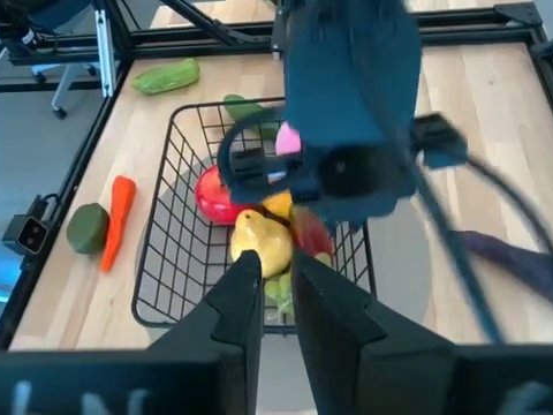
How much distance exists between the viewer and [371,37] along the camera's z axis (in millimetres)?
169

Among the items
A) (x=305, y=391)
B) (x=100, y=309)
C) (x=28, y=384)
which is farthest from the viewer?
(x=100, y=309)

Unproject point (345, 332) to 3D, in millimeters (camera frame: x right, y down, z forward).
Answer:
(12, 23, 70)

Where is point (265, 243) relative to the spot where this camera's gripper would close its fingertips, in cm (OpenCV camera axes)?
(-1.4, 2.4, 31.9)

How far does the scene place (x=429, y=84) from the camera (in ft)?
2.06

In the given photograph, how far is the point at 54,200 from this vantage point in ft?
1.87

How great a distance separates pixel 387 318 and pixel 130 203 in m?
0.54

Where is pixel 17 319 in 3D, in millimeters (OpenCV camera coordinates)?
(-353, 154, 472)

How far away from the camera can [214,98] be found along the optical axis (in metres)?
0.66

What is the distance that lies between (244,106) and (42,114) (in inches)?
75.30

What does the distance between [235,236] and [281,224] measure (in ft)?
0.22

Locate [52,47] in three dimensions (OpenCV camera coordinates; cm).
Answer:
(-50.4, -35.9, 78.0)

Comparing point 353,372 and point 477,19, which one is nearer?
point 353,372

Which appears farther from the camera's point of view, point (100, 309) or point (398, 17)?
point (100, 309)

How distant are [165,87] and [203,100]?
3.16 inches

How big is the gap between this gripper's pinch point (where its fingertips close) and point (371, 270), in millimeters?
239

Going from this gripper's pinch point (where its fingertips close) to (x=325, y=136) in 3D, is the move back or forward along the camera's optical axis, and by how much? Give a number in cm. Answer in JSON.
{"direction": "forward", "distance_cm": 8.1}

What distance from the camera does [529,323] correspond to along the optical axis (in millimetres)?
424

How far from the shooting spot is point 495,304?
43.8cm

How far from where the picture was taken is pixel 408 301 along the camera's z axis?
44.6cm

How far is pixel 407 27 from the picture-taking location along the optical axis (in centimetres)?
17.1

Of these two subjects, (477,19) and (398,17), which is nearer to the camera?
(398,17)

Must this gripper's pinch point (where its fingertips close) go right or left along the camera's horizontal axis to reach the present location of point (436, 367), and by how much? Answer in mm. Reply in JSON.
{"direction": "right", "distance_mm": 18}

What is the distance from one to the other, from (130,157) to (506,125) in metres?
0.58

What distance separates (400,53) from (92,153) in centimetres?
58.5

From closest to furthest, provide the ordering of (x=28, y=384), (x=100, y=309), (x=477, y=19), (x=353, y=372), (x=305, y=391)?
(x=28, y=384), (x=353, y=372), (x=305, y=391), (x=100, y=309), (x=477, y=19)

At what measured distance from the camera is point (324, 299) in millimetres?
80
